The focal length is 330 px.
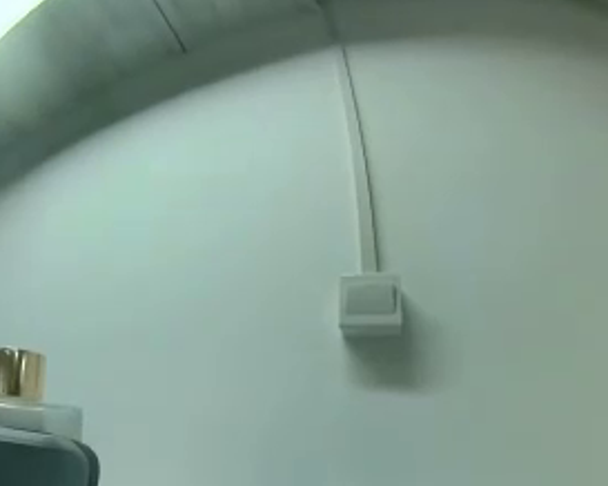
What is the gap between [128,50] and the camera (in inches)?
50.91

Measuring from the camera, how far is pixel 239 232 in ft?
2.19

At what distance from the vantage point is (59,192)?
98.9 centimetres

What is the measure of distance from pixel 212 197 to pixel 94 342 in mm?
408

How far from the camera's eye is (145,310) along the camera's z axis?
605 millimetres

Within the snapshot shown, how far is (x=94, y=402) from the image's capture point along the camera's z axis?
0.50 metres

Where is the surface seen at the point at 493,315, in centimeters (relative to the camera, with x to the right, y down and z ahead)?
(28.0, 9.0, 47.8)

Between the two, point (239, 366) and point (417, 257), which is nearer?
point (239, 366)

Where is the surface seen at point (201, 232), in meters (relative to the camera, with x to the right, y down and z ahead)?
(-0.209, -0.027, 0.693)

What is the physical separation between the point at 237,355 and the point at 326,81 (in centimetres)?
74.7

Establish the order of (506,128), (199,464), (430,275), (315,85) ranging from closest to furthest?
1. (199,464)
2. (430,275)
3. (506,128)
4. (315,85)

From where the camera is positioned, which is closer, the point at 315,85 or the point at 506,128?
the point at 506,128

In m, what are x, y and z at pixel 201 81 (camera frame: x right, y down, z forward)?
(-0.313, -0.552, 1.111)

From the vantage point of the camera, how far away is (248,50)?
3.810ft

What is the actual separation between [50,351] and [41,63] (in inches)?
53.61

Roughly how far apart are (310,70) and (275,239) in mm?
589

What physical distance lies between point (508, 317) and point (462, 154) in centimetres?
33.7

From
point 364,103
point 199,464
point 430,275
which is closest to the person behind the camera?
point 199,464

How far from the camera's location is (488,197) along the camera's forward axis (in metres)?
0.60

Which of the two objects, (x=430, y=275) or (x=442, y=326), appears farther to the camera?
(x=430, y=275)

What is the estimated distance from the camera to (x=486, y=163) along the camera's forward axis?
652mm

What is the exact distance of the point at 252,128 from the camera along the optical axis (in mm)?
867

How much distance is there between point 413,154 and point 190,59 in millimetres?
1009
